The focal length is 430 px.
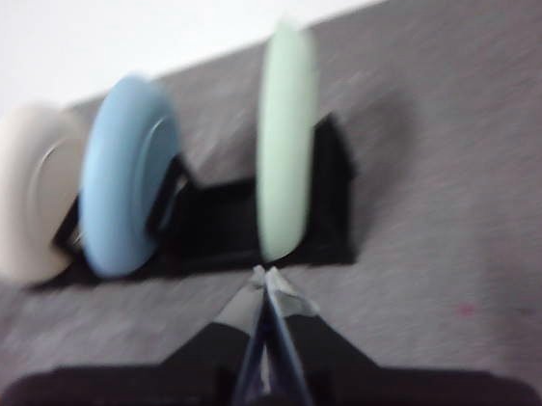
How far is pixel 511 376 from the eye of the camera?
279 mm

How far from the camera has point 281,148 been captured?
0.276m

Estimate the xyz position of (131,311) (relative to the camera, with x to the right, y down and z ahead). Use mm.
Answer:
(-143, 112, 447)

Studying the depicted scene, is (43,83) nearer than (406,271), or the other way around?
(406,271)

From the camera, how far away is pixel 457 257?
13.58 inches

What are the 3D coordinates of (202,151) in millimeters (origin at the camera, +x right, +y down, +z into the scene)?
(-94, -70, 592)

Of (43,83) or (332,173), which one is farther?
(43,83)

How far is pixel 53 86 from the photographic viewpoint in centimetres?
87.7

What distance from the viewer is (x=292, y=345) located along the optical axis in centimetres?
8.7

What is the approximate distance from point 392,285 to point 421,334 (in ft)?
0.150

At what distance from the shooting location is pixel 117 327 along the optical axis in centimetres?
43.9

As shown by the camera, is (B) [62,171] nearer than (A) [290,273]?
No

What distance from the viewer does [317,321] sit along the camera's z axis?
0.099m

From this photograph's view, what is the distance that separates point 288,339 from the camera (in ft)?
0.293

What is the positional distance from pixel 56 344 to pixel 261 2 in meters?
0.578

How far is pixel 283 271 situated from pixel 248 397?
31.3 centimetres

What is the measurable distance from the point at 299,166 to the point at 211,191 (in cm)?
22.2

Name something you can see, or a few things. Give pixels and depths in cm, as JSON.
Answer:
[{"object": "green plate", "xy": [286, 137], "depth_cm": 27.7}]
